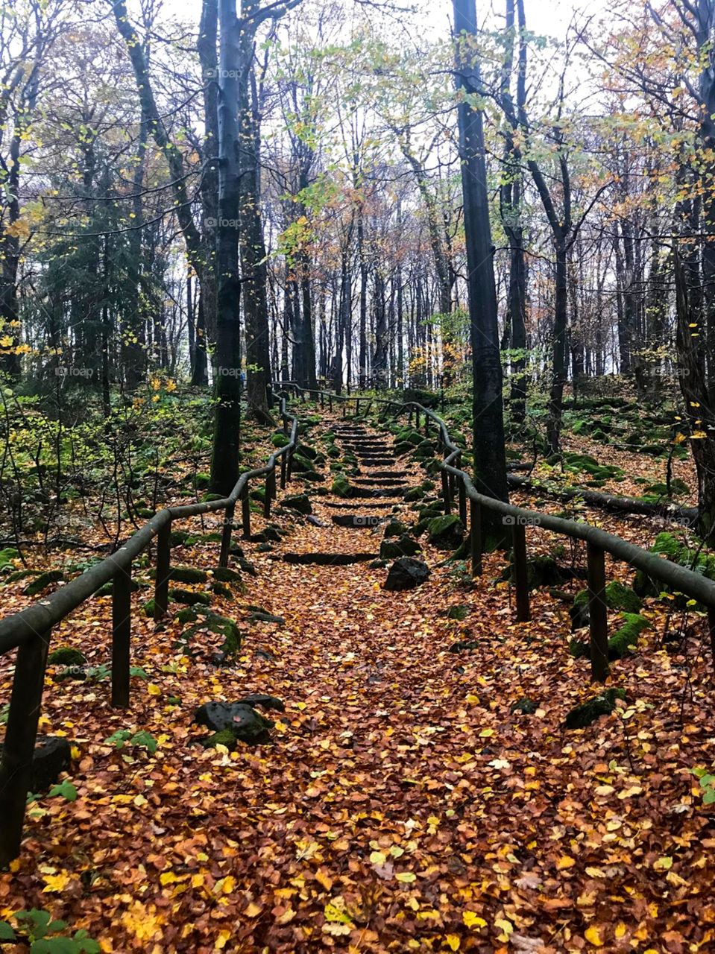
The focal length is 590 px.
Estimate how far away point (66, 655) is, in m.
4.184
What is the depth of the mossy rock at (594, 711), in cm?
371.7
